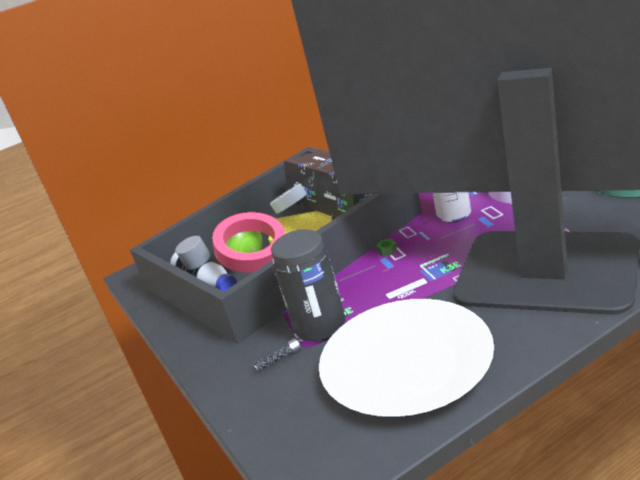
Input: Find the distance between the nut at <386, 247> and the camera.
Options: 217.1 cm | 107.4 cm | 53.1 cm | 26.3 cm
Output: 107.4 cm
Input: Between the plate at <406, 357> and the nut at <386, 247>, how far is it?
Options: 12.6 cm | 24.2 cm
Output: 24.2 cm
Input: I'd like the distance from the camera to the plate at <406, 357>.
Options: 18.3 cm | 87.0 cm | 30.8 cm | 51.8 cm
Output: 87.0 cm
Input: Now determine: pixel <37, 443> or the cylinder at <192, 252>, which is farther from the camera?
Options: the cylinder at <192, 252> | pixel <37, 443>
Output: pixel <37, 443>
